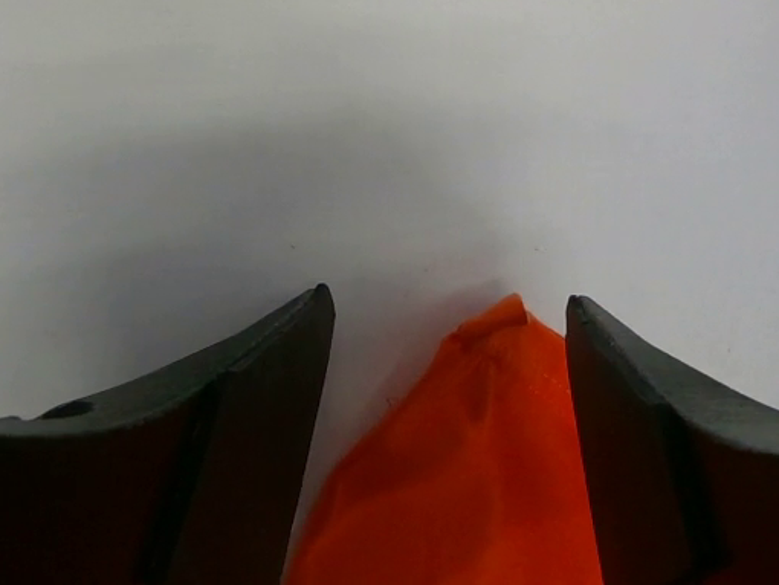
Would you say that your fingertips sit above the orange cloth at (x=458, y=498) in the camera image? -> Yes.
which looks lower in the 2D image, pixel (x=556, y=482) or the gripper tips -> In the 2D image, pixel (x=556, y=482) appears lower than the gripper tips.
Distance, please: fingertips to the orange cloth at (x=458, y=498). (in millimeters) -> Close to 60 millimeters.
